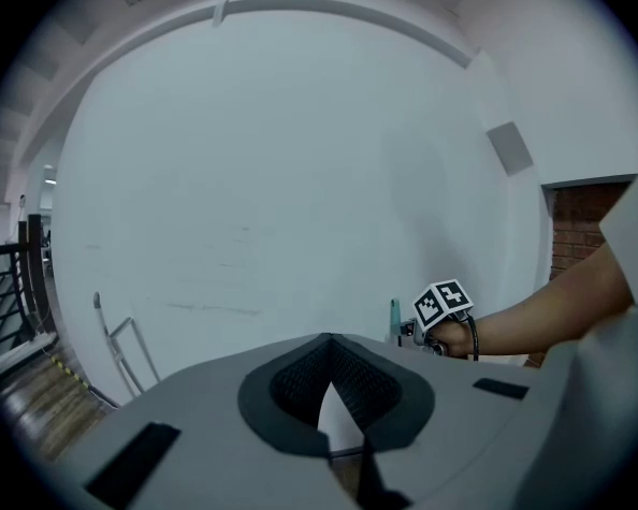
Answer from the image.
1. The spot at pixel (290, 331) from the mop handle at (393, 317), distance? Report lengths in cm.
About 27.8 centimeters.
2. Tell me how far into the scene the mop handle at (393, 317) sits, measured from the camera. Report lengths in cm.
Roughly 40.1 centimeters.
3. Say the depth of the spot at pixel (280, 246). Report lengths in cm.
That's 36.4 centimeters.
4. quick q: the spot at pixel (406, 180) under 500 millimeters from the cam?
Yes
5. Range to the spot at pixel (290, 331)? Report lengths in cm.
The camera is 39.2 centimeters from the spot at pixel (290, 331).
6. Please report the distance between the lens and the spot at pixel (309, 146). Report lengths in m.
Around 0.340 meters.
